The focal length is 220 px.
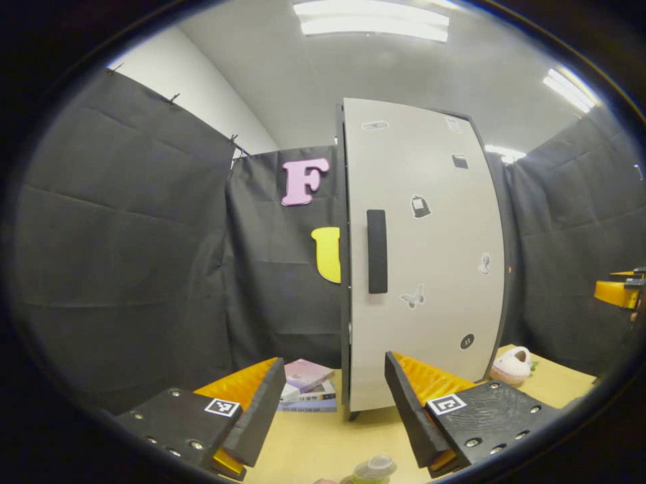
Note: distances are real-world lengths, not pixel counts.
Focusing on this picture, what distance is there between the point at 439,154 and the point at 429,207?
17.1cm

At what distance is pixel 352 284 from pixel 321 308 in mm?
681

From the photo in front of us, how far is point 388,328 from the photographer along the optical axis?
1.321 ft

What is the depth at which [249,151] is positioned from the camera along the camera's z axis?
164.9 centimetres

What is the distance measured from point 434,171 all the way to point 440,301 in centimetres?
34.1

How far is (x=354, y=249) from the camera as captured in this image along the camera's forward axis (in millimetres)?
428

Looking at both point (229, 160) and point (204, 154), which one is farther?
point (229, 160)

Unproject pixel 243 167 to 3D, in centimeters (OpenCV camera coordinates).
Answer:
(-56.3, -60.3, 136.6)

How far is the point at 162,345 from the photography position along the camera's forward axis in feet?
2.011

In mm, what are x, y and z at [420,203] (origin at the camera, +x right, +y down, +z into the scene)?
(213, -97, 428)

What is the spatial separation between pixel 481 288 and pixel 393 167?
38.1 cm

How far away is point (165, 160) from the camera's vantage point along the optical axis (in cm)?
76.2

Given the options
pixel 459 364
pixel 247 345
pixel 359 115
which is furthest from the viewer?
pixel 247 345

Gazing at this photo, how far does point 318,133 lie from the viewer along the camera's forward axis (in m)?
3.004

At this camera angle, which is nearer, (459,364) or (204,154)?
(459,364)

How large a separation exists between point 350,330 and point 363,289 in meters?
0.109

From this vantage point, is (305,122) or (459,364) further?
(305,122)

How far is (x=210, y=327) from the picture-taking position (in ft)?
3.030

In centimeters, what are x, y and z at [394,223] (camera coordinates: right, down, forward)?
(14.9, -4.4, 42.7)

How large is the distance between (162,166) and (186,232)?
0.397 meters

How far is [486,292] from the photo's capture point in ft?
1.269

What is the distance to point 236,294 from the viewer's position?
108.1 cm

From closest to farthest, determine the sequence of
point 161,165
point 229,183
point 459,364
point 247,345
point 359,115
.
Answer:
point 459,364 < point 359,115 < point 161,165 < point 247,345 < point 229,183
